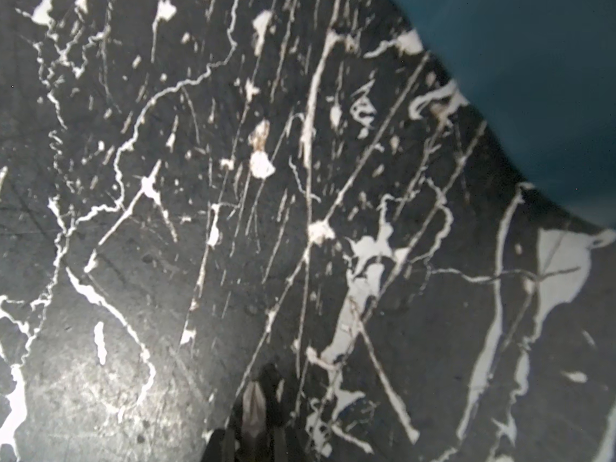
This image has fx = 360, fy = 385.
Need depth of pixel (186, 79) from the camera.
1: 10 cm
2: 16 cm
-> 1
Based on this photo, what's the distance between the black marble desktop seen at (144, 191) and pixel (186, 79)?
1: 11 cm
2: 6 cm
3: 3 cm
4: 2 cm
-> 3
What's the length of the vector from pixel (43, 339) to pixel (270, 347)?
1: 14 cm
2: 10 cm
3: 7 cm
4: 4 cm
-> 3
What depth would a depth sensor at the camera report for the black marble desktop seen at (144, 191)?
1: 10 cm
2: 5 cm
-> 1
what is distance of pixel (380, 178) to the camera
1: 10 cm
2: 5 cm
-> 1
